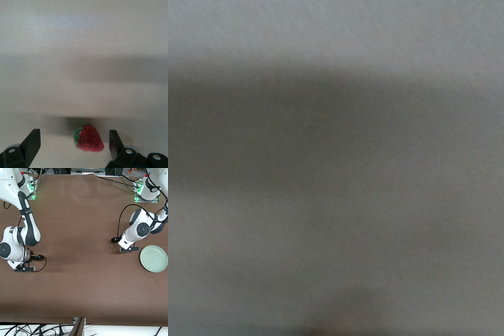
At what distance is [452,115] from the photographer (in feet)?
0.496

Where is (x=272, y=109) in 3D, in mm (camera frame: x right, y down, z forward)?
(-17, -15, 142)

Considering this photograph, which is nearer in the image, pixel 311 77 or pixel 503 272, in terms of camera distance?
pixel 311 77

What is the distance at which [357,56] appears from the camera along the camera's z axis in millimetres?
142

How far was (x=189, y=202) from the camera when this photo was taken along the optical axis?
0.146m

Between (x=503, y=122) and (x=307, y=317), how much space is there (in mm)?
80

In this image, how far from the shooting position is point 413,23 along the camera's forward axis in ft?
0.466

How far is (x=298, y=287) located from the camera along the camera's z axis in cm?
15.9

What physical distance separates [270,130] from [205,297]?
0.053m

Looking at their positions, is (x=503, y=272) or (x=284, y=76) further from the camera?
(x=503, y=272)

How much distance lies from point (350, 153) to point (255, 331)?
0.061 m

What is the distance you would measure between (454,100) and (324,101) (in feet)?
0.117

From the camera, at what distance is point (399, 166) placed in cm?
15.3

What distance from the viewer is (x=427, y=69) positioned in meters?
0.146

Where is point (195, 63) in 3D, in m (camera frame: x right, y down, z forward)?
(-0.036, -0.026, 0.136)

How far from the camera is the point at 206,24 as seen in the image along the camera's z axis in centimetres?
13.4

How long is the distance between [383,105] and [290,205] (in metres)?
0.037

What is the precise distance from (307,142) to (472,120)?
46 mm

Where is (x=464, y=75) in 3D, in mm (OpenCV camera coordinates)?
(34, -25, 148)

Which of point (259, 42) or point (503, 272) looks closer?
point (259, 42)

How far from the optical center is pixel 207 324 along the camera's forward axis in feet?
0.518
